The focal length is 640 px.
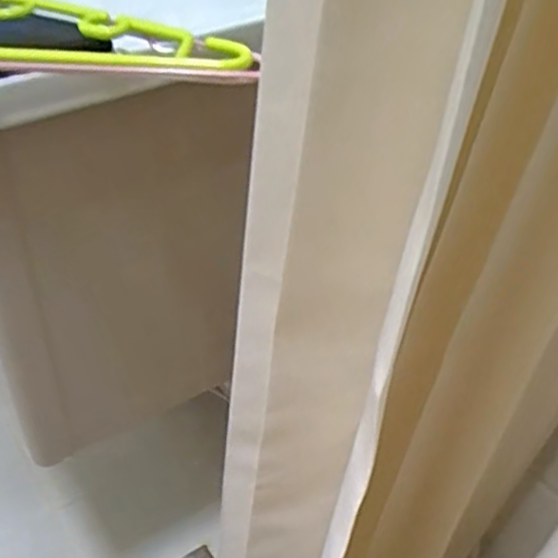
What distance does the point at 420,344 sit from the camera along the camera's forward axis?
0.507 meters

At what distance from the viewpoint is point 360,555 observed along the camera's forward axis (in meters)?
0.686

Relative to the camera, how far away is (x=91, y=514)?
3.538 feet

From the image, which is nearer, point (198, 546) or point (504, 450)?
point (504, 450)

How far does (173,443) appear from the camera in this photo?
3.591ft

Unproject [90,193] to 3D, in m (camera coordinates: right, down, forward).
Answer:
(-0.149, -0.067, 0.506)

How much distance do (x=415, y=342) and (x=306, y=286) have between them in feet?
0.700

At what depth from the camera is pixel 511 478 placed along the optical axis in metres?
0.662

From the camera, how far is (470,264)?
467 millimetres

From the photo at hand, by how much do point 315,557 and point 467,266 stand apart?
0.252 metres

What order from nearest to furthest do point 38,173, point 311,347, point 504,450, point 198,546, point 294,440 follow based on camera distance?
point 311,347
point 294,440
point 38,173
point 504,450
point 198,546

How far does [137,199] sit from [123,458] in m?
0.698

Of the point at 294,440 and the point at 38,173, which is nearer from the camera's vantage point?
the point at 294,440

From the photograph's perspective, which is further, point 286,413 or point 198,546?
point 198,546

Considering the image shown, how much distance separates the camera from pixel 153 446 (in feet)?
3.588

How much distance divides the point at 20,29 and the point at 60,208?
12.7 centimetres

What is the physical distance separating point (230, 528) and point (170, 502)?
1.875ft

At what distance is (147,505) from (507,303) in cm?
79.6

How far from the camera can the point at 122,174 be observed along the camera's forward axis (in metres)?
0.510

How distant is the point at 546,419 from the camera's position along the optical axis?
1.922 feet

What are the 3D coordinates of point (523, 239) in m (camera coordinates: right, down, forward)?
(0.161, -0.023, 0.478)

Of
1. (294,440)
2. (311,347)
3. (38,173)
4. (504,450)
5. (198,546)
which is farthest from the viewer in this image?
(198,546)

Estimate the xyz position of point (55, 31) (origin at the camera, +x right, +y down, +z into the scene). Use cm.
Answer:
(-16.0, -17.4, 46.9)
